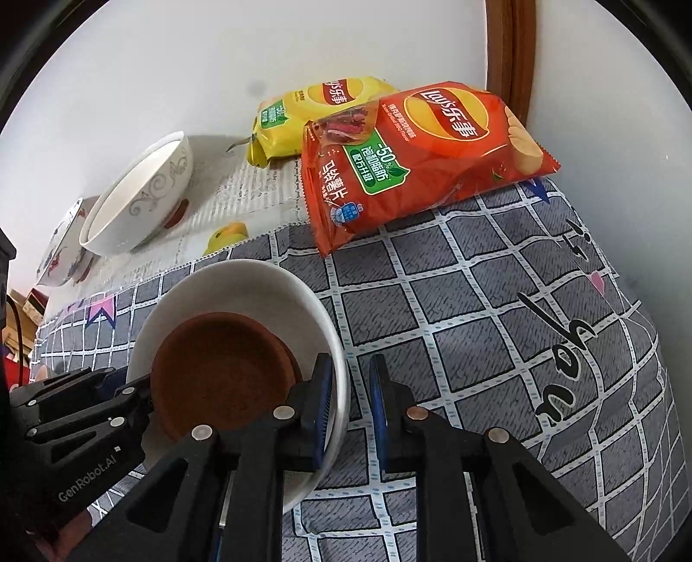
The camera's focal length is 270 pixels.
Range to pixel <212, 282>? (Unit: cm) 12.7 centimetres
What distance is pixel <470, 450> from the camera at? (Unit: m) 0.062 metres
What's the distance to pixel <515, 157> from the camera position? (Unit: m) 0.146 metres
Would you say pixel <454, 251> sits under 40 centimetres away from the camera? yep
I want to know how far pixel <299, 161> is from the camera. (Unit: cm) 25.3 centimetres
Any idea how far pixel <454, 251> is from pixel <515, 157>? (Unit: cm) 8.8 centimetres
